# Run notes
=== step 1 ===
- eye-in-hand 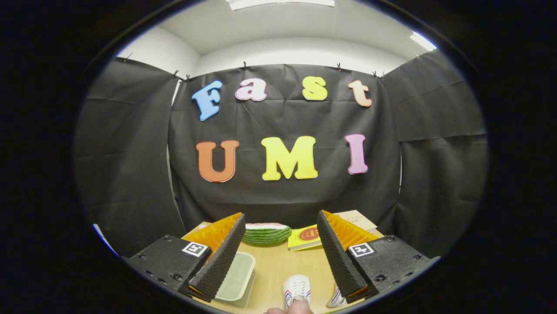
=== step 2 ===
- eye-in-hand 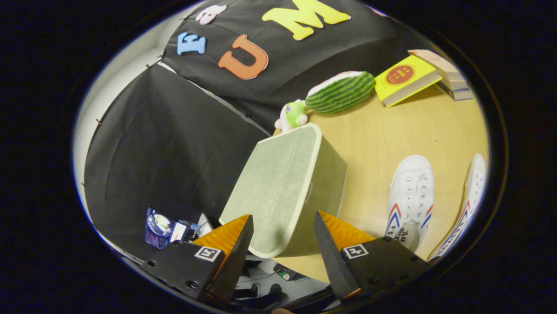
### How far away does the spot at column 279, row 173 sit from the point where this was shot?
Approx. 0.231 meters

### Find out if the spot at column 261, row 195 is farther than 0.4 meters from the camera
No

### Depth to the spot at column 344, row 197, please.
Approx. 0.289 meters

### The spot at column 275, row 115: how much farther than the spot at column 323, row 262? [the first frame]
Approx. 0.450 meters

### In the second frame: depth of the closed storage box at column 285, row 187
Approx. 0.200 meters

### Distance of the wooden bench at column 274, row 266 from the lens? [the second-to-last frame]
Approx. 0.448 meters

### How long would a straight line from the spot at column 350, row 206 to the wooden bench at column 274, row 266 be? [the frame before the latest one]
Approx. 0.688 meters

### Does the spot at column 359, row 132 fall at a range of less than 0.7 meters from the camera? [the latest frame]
Yes

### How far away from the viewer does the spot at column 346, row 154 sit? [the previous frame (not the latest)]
Approx. 0.886 meters

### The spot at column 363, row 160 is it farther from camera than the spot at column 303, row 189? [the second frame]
Yes

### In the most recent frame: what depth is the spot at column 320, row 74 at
Approx. 0.560 meters

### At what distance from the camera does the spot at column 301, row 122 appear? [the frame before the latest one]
Approx. 0.903 meters

